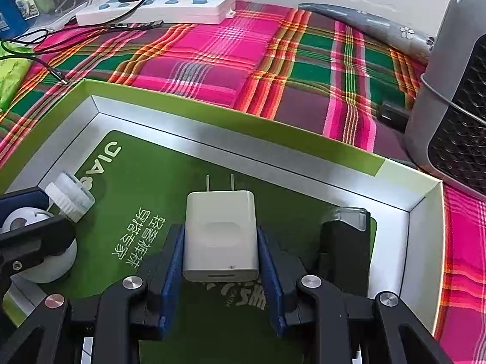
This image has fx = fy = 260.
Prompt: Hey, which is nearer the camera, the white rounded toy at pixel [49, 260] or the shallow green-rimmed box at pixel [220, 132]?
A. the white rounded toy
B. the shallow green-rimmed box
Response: A. the white rounded toy

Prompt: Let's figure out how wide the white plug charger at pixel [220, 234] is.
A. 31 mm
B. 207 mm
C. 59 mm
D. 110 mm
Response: A. 31 mm

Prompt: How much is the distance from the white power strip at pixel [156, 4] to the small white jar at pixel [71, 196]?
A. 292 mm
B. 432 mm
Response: A. 292 mm

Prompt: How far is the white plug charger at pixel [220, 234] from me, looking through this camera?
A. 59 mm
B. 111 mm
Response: B. 111 mm

